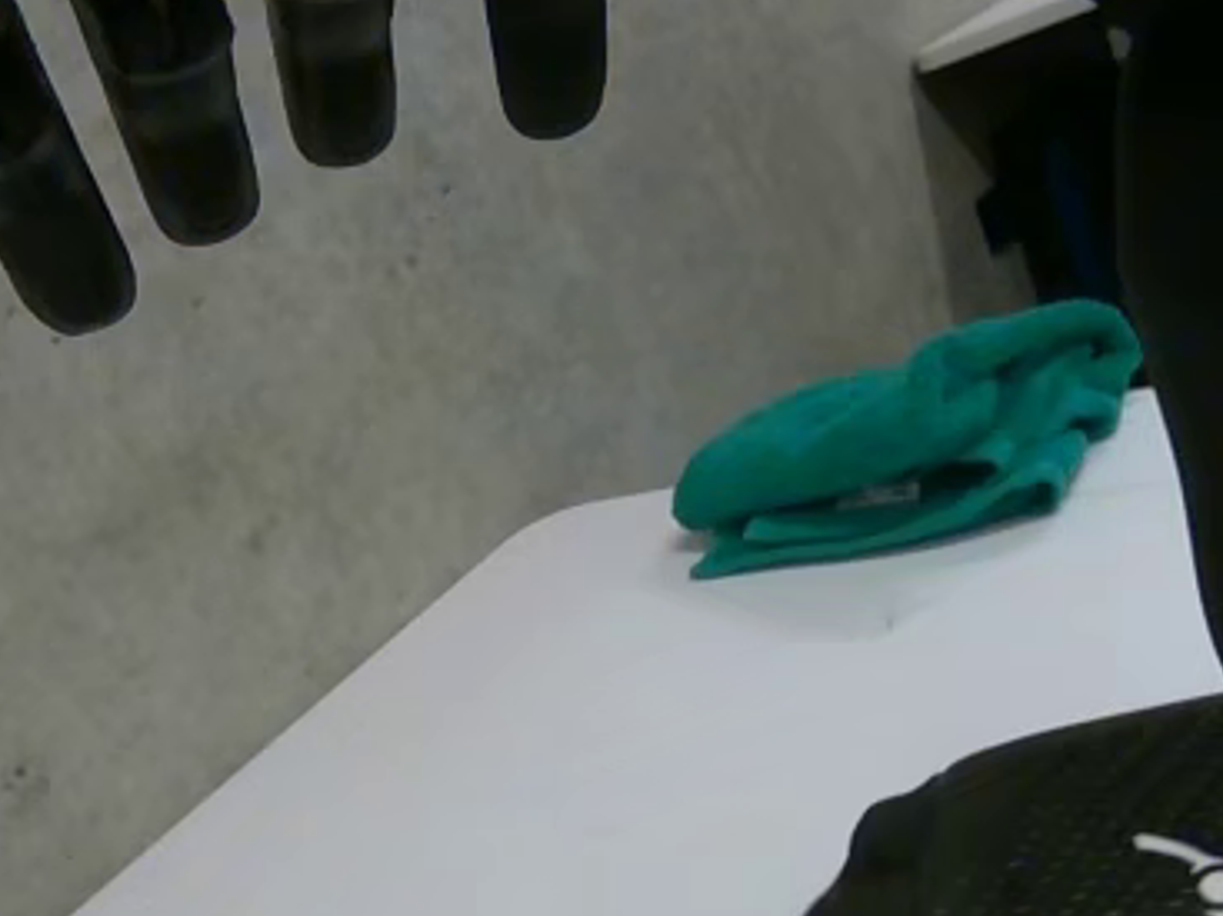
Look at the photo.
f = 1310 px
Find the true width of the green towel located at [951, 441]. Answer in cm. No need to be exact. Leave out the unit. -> 9
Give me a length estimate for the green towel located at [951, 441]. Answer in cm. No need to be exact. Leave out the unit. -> 25
